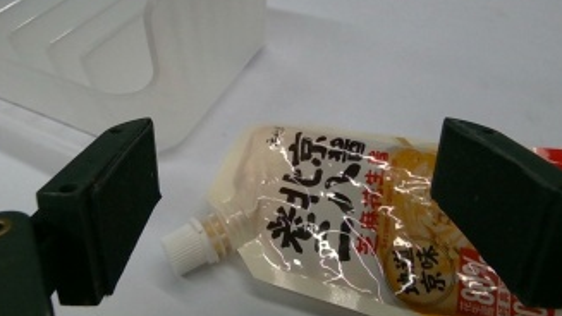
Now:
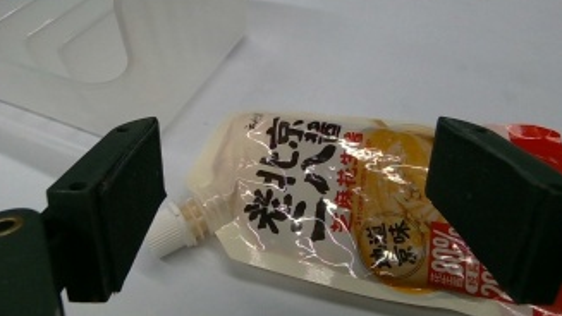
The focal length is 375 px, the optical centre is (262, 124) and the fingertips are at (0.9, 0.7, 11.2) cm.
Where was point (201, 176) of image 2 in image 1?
[222, 191]
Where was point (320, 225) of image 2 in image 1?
[345, 246]
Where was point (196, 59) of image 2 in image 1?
[217, 70]
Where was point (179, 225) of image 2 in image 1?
[202, 242]
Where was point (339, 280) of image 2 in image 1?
[365, 305]
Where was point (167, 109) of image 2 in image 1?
[187, 119]
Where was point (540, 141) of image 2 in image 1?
out of view
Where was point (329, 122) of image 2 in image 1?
[352, 140]
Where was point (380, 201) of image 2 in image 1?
[407, 224]
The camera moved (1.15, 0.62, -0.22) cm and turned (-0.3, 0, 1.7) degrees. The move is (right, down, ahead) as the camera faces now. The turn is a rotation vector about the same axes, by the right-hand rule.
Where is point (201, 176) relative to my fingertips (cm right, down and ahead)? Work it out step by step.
In image 1: (222, 191)
Lens distortion: small
Without the rotation = (222, 191) rotated by (0.3, 0, -1.7) degrees = (224, 190)
Parallax in x = 224 − 201 = 23 px
Pixels from centre = 224 − 262 = -38 px
Depth = (focal length × move right − pixels from centre × move ahead) ÷ parallax = (375 × 1.15 − (-38) × (-0.22)) ÷ 23 = (431.25 − 8.36) ÷ 23 = 422.89 ÷ 23 = 18.4 cm
Right of the camera = (x − centre x) × depth ÷ focal length = (201 − 262) × 18.4 ÷ 375 = -3.0 cm
Down from the camera = (y − centre y) × depth ÷ focal length = (176 − 124) × 18.4 ÷ 375 = 2.6 cm
From the fingertips = (right, down, depth) − fingertips = (-3.0, 2.6, 18.4) − (0.9, 0.7, 11.2) = (-3.9, 1.9, 7.2) cm
Would closing now pinch that exact spot? no
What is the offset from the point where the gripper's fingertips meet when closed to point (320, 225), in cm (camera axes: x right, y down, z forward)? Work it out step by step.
In image 1: (345, 246)
Lens distortion: small
Without the rotation = (345, 246) rotated by (0.3, 0, -1.7) degrees = (348, 241)
Parallax in x = 348 − 320 = 28 px
Pixels from centre = 348 − 262 = 86 px
Depth = (focal length × move right − pixels from centre × move ahead) ÷ parallax = (375 × 1.15 − 86 × (-0.22)) ÷ 28 = (431.25 − (-18.92)) ÷ 28 = 450.17 ÷ 28 = 16.1 cm
Right of the camera = (x − centre x) × depth ÷ focal length = (320 − 262) × 16.1 ÷ 375 = 2.5 cm
Down from the camera = (y − centre y) × depth ÷ focal length = (225 − 124) × 16.1 ÷ 375 = 4.3 cm
From the fingertips = (right, down, depth) − fingertips = (2.5, 4.3, 16.1) − (0.9, 0.7, 11.2) = (1.6, 3.6, 4.9) cm
Would closing now pinch that exact spot? no
